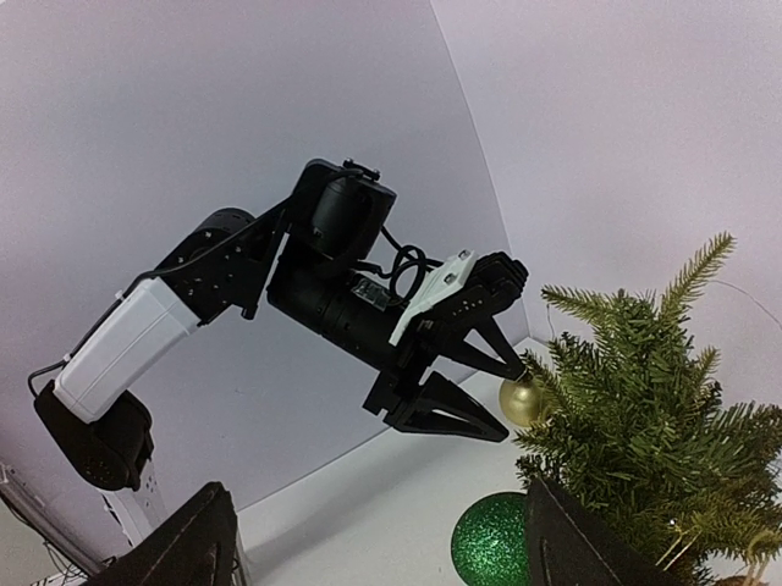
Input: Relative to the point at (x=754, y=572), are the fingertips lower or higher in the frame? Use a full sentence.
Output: In the frame, the fingertips appear higher than the point at (x=754, y=572).
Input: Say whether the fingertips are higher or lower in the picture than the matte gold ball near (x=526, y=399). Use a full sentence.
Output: The fingertips are lower in the picture.
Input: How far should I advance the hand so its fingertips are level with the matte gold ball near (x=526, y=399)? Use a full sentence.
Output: The approach depth from the fingertips to the matte gold ball near (x=526, y=399) is about 20.7 centimeters.
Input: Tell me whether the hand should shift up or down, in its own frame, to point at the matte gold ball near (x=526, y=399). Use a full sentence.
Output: To aim directly at the matte gold ball near (x=526, y=399), the end effector must shift, in its own frame, down.
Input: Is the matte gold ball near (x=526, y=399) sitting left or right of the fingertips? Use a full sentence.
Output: With the gripper as reference, the matte gold ball near (x=526, y=399) sits to the right.
